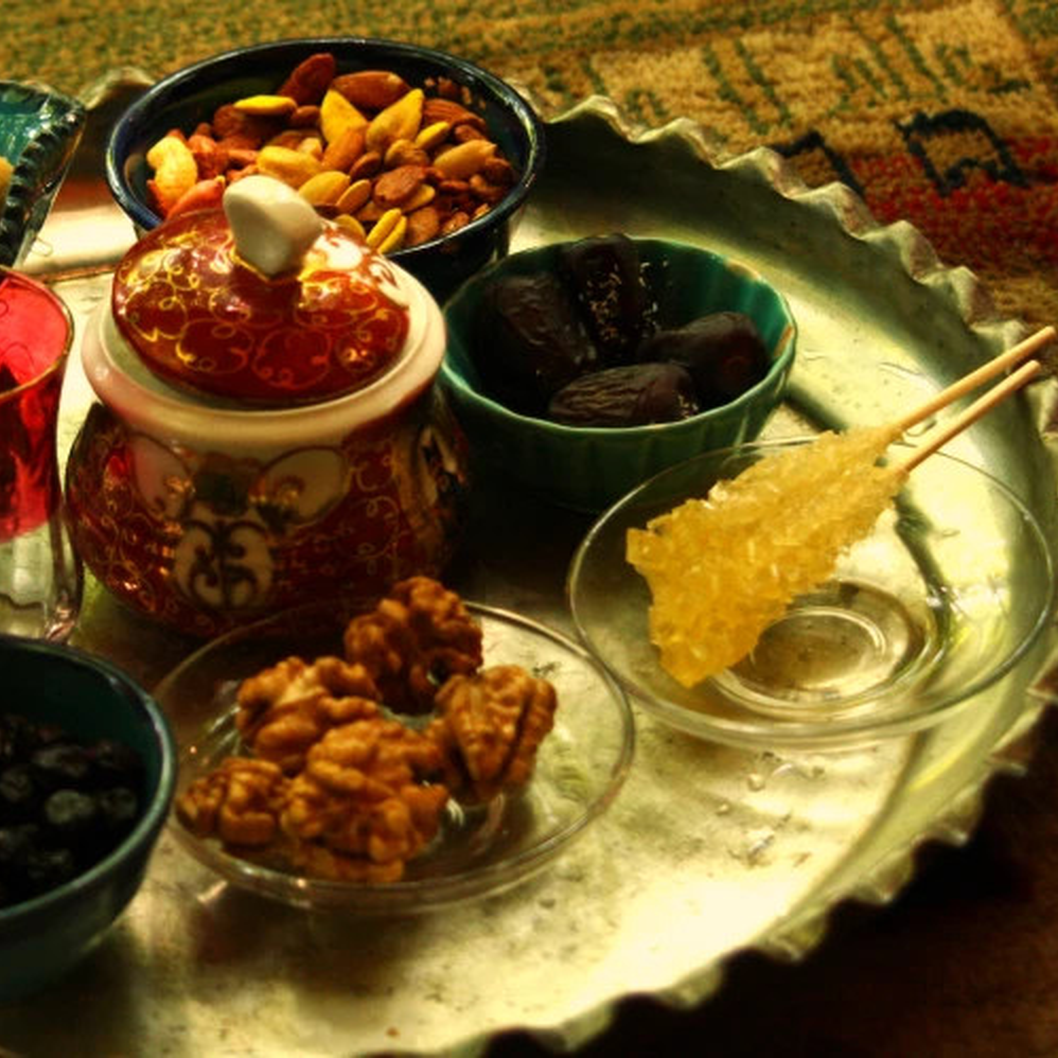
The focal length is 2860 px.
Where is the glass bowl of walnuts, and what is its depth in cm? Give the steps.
Pixel: (393, 751)
Edges: (181, 764), (630, 734)
Size in pixels = √((630 - 181)² + (764 - 734)²) = 450 px
Real size ≈ 9.9 cm
Depth = focal length · real size / size in pixels = 2860 · 9.9 / 450 = 62.9 cm
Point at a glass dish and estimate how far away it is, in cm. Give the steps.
Pixel: (838, 630)
Edges: (584, 639), (1050, 588)
Size in pixels = √((1050 - 584)² + (639 - 588)²) = 469 px
Real size ≈ 11.1 cm
Depth = focal length · real size / size in pixels = 2860 · 11.1 / 469 = 67.7 cm
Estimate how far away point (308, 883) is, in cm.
60.0
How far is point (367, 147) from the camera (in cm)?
81.8
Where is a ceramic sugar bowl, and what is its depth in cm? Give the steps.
Pixel: (261, 418)
Edges: (240, 622), (287, 189)
Size in pixels = √((287 - 240)² + (622 - 189)²) = 436 px
Real size ≈ 9.9 cm
Depth = focal length · real size / size in pixels = 2860 · 9.9 / 436 = 64.9 cm
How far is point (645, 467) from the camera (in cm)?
70.1
